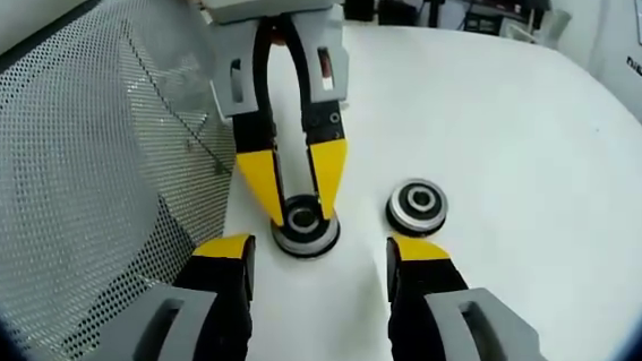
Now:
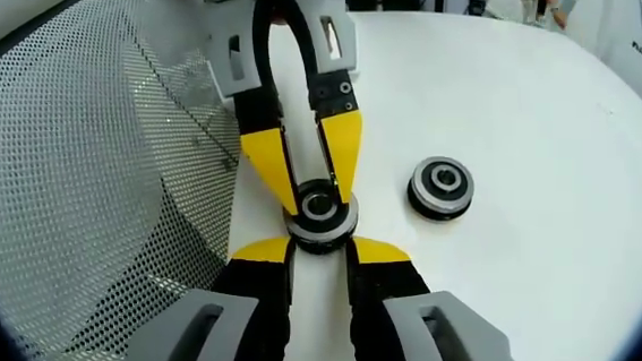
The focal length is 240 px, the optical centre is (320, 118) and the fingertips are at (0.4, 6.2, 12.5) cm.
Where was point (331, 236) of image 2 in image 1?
[313, 247]
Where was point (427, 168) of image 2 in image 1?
[404, 188]
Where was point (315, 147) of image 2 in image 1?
[303, 165]
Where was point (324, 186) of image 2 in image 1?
[309, 201]
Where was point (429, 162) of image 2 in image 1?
[407, 183]
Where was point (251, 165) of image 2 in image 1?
[245, 181]
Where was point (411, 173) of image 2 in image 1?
[390, 192]
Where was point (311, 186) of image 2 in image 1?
[298, 200]
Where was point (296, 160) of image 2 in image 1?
[285, 176]
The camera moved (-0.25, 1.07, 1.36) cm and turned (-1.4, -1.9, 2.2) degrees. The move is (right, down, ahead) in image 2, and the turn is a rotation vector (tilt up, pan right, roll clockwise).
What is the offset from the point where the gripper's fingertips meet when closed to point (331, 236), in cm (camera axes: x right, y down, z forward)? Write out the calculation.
Match in image 1: (313, 247)
Lens distortion: too large to triangulate
Estimated depth ≈ 11.1 cm
Right of the camera ≈ 0.5 cm
Down from the camera ≈ 6.0 cm
From the fingertips = (right, down, depth) - fingertips = (0.5, 6.0, 11.1) - (0.4, 6.2, 12.5) = (0.1, -0.2, -1.4) cm
Between the fingers? yes
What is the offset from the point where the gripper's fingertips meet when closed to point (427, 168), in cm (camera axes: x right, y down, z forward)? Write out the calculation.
Match in image 1: (404, 188)
Lens distortion: too large to triangulate
Estimated depth ≈ 13.8 cm
Right of the camera ≈ 6.7 cm
Down from the camera ≈ 3.1 cm
From the fingertips = (right, down, depth) - fingertips = (6.7, 3.1, 13.8) - (0.4, 6.2, 12.5) = (6.3, -3.1, 1.3) cm
Between the fingers? no
